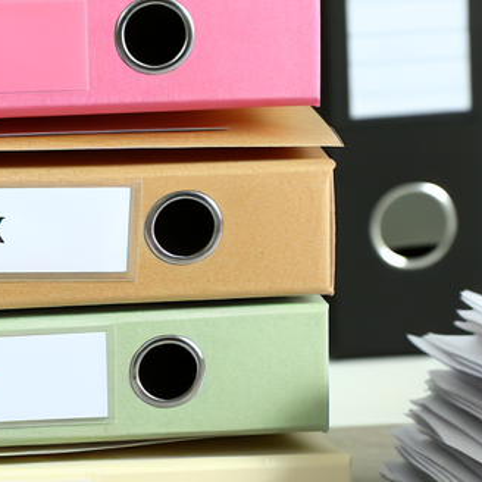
what is distance of the binder finger hole located at [413, 225] to the camera
45.2 cm
What's the minimum gripper opening that fits around the binder finger hole located at [413, 225]?
2.9 cm
Before the grasp: does the metal ring rim on spine located at [447, 228] fit within a 5 cm grip aperture? Yes or no?
Yes
How far is the metal ring rim on spine located at [447, 228] from where the picture was taken?
45.3 cm
